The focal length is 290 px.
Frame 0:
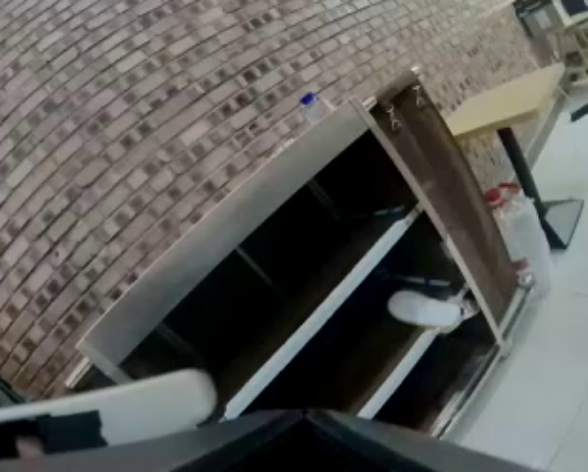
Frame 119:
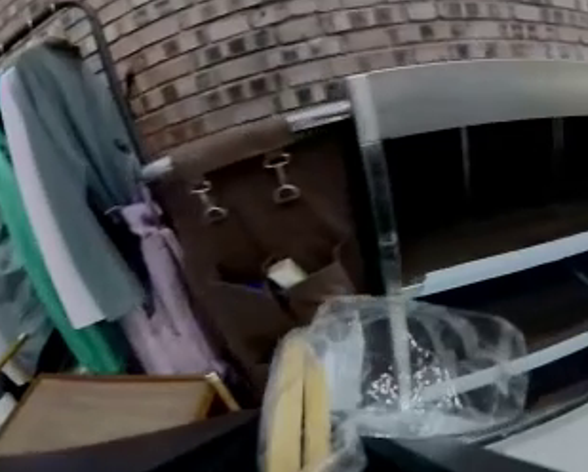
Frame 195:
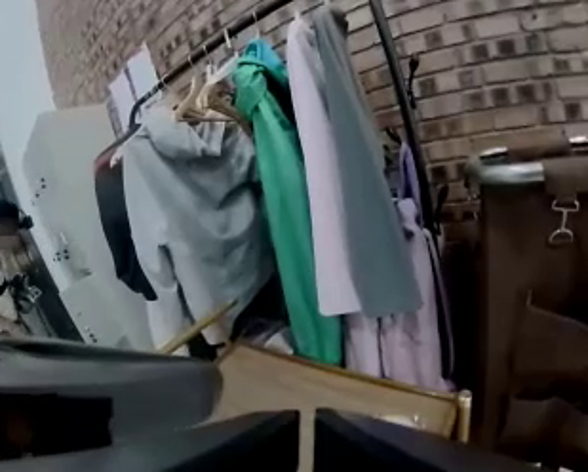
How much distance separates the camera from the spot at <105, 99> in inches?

59.3 in

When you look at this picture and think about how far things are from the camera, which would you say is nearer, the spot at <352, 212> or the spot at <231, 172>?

the spot at <352, 212>

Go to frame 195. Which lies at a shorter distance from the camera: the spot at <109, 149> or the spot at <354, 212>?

the spot at <354, 212>

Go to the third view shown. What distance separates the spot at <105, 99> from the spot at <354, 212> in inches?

70.8 in

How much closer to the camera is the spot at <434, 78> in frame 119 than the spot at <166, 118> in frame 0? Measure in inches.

26.3 in

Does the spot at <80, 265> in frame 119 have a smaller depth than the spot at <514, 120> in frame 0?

yes

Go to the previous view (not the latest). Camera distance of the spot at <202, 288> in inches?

18.5 in

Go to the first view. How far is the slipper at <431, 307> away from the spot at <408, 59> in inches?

51.3 in

